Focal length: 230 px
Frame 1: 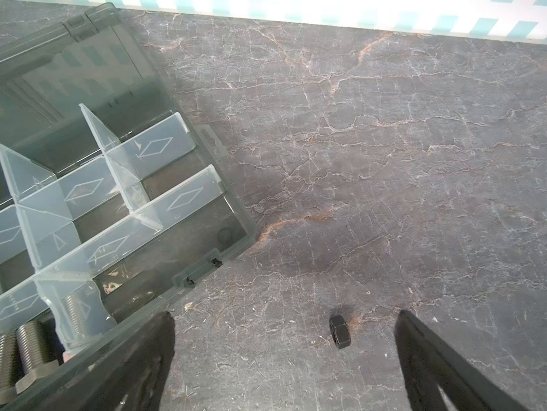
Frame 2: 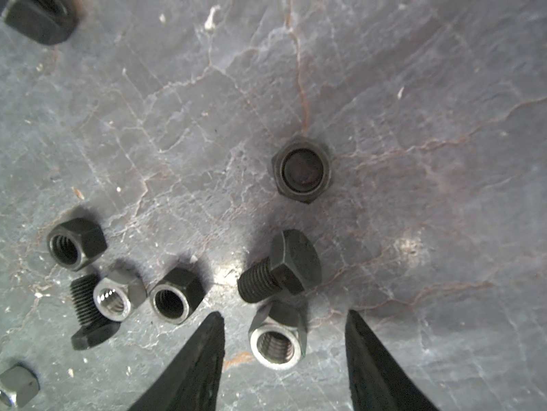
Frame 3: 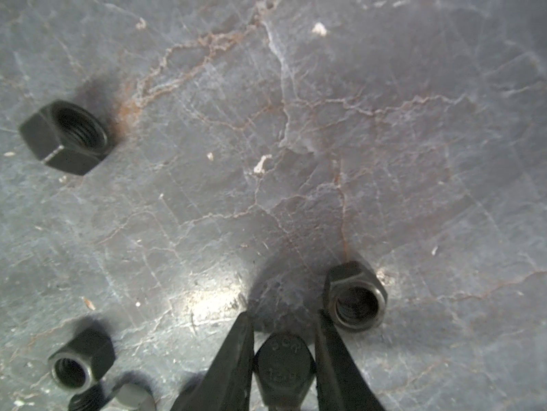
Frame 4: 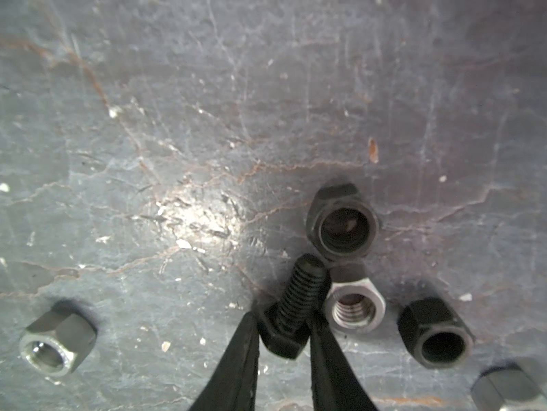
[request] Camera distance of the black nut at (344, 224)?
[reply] 0.075 metres
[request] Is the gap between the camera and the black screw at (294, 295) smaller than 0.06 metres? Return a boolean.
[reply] false
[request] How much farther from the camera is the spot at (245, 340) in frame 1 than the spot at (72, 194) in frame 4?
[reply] 0.120 metres
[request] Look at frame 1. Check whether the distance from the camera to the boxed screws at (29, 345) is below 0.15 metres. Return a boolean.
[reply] false
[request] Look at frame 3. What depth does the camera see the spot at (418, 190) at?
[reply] 0.081 metres
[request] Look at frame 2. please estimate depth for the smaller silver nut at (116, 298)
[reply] 0.124 metres
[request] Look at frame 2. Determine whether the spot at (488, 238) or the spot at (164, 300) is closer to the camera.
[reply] the spot at (488, 238)
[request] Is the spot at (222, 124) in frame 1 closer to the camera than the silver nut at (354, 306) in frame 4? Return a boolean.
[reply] false
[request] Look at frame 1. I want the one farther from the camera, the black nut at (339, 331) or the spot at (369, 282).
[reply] the spot at (369, 282)
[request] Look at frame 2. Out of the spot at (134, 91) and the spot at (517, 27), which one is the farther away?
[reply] the spot at (134, 91)
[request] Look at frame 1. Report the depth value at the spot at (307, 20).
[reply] 0.367 metres
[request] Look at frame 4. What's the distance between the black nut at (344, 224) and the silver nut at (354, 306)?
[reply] 0.031 metres
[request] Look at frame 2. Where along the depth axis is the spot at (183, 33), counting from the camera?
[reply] 0.087 metres
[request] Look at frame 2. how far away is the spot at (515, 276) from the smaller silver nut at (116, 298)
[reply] 0.177 metres
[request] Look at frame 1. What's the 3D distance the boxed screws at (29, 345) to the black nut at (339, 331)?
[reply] 0.252 metres
